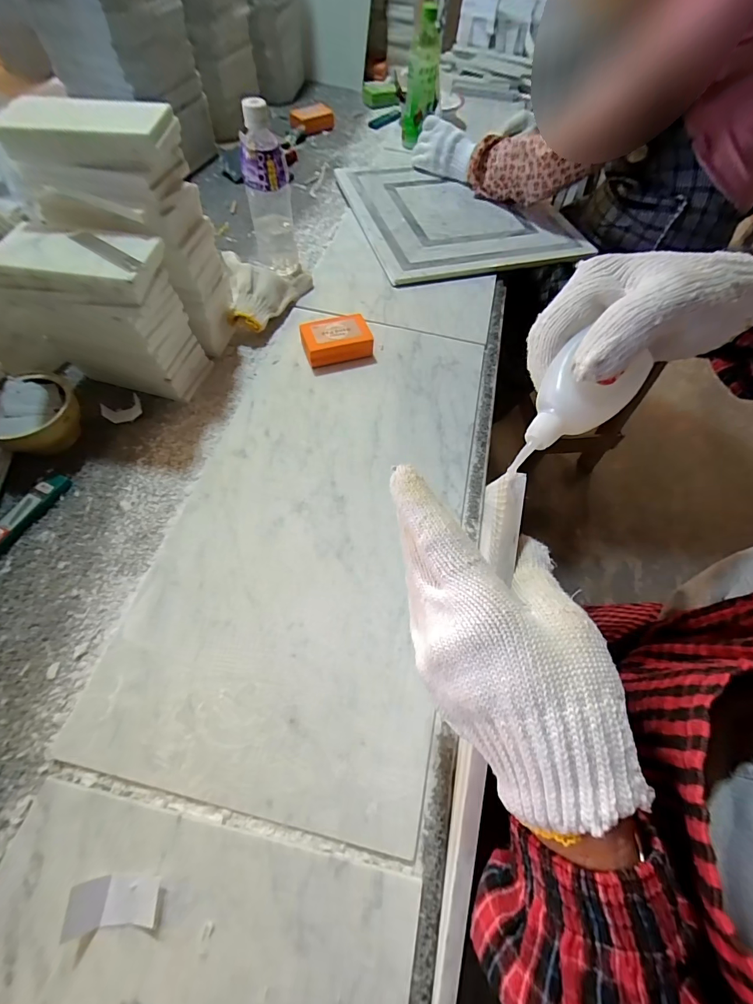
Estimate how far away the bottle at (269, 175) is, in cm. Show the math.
Opposite edges: (252, 97), (281, 275)
Real size ≈ 27.0 cm
Size in the image = sqrt((281 - 252)^2 + (275 - 97)^2) = 180 px
Focal length ≈ 390 px
Depth = focal length * real size / size in the image = 390 * 27.0 / 180 = 58.5 cm
